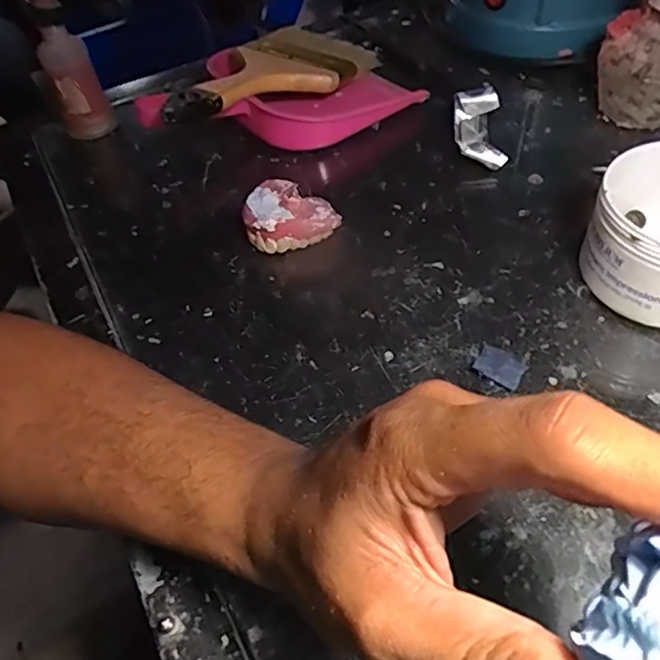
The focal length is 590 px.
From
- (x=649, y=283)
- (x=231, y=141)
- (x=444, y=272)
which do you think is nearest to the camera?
(x=649, y=283)

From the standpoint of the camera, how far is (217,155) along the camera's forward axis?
1.539 ft

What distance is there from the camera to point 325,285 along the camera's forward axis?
375 millimetres

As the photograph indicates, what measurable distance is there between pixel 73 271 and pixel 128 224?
0.053 m

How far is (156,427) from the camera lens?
23.7cm

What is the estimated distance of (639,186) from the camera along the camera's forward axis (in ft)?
1.162

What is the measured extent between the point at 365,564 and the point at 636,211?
0.308 m

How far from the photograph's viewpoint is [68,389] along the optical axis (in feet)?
0.848

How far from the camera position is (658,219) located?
1.208 feet

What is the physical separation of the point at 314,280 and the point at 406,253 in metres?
0.061

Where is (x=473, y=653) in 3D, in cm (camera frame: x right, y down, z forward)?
(3.3, 7.3, 13.5)

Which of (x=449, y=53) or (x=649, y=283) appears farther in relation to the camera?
(x=449, y=53)

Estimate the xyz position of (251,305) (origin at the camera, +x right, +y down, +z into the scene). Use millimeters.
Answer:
(-48, -15, 363)

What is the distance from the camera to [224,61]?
0.505 m

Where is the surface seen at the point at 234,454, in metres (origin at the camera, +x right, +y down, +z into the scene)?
(-0.036, 0.046, 0.221)

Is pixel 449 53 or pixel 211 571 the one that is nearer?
pixel 211 571

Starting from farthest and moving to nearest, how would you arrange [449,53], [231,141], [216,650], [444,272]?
[449,53], [231,141], [444,272], [216,650]

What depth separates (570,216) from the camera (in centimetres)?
39.2

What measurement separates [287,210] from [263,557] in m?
0.239

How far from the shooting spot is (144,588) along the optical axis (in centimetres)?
26.7

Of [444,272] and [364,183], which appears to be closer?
[444,272]

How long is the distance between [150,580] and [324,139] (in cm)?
33.1

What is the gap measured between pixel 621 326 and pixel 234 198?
272 millimetres
